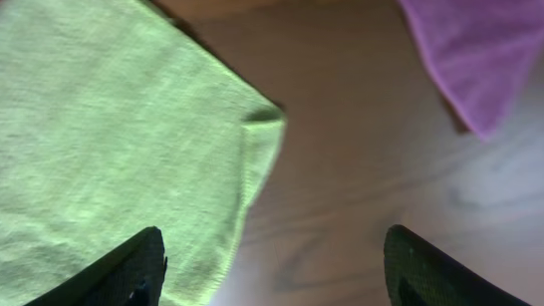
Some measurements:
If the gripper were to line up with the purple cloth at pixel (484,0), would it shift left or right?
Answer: right
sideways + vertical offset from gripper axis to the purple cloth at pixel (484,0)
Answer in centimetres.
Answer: right by 16.3 cm and up by 6.1 cm
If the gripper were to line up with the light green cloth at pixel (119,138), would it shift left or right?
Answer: left
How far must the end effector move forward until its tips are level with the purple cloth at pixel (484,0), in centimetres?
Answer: 19.4 cm
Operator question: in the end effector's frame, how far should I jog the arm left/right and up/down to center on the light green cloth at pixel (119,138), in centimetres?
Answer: left by 10.1 cm and down by 2.1 cm
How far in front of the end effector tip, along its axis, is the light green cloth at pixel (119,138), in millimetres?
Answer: 121 mm
